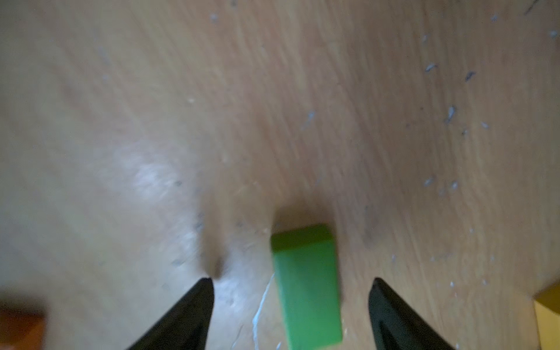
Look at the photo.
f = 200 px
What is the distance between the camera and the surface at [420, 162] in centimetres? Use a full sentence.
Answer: From the viewpoint of this photo, the surface at [420, 162] is 10 cm away.
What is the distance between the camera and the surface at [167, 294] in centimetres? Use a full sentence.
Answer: From the viewpoint of this photo, the surface at [167, 294] is 10 cm away.
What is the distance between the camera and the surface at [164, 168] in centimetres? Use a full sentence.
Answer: From the viewpoint of this photo, the surface at [164, 168] is 8 cm away.
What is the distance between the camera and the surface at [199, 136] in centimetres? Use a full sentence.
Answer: From the viewpoint of this photo, the surface at [199, 136] is 8 cm away.
